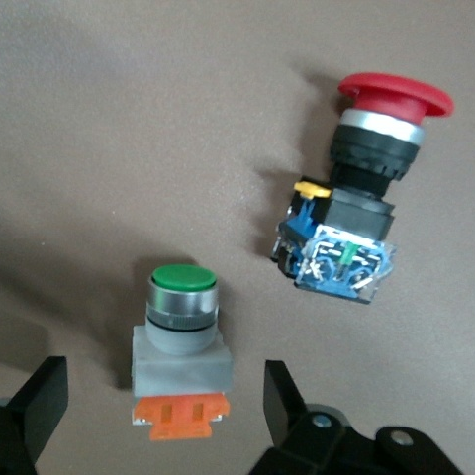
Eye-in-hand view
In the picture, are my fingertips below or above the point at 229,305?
Below
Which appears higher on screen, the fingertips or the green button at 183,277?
The green button at 183,277
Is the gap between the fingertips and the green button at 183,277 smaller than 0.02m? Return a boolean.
False
